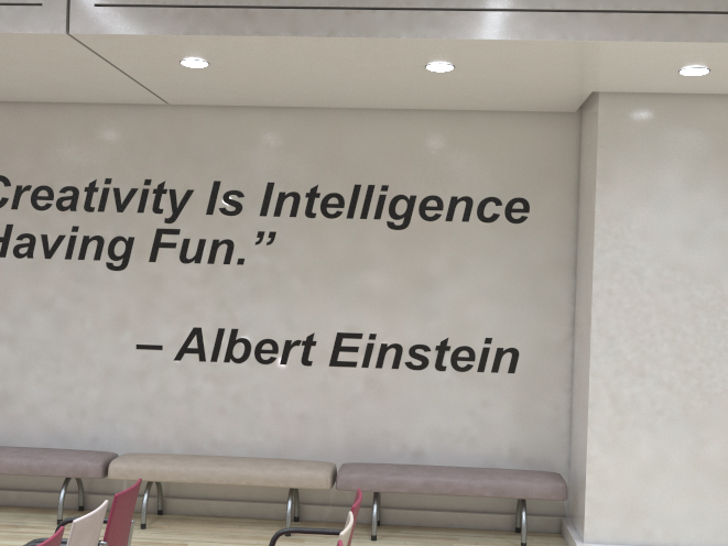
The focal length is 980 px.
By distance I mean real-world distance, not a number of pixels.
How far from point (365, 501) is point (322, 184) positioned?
8.93 ft

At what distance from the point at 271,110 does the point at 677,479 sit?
442 cm

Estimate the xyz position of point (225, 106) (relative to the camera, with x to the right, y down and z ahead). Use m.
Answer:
(-1.19, -1.43, 8.39)

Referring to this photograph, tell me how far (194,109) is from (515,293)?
10.4 ft

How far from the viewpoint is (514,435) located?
818 centimetres

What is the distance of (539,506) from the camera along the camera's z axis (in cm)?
816

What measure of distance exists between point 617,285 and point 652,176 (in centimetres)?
85

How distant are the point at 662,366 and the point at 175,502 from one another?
417cm

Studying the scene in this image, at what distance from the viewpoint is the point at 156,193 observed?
27.6ft

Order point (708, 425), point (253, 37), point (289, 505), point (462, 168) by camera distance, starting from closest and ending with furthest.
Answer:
point (253, 37) < point (708, 425) < point (289, 505) < point (462, 168)

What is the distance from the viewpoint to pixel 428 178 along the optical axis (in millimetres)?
8264

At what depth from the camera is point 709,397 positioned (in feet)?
23.8

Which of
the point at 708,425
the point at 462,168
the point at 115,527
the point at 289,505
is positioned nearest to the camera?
the point at 115,527

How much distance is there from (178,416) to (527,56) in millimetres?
4273

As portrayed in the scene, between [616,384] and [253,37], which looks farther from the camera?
[616,384]

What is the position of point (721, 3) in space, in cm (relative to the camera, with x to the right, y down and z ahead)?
(210, -158, 577)

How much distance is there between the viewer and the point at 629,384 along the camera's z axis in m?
7.28

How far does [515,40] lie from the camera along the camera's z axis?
586cm

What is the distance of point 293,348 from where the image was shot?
8320mm

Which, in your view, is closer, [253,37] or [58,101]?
[253,37]

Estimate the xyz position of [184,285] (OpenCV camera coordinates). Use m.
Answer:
(-1.54, 0.11, 8.39)

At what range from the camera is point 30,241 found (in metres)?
8.49

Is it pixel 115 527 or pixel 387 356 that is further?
pixel 387 356
